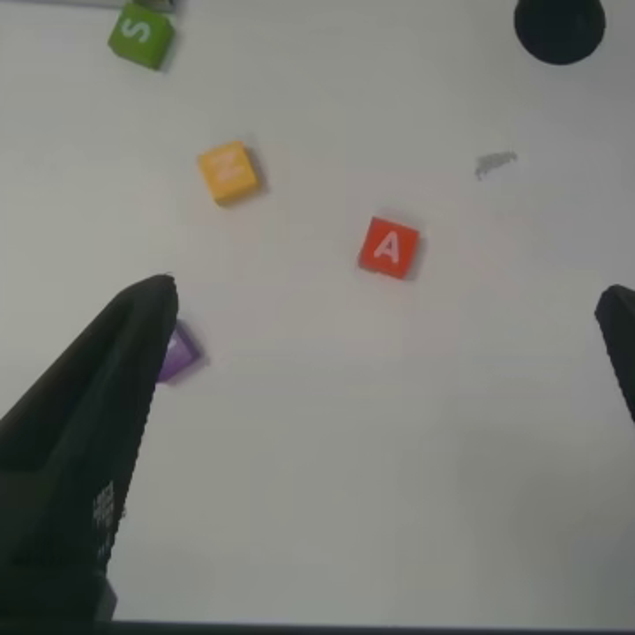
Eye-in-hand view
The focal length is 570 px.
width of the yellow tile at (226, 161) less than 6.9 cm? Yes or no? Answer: Yes.
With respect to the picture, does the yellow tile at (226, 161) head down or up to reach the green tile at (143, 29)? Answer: up
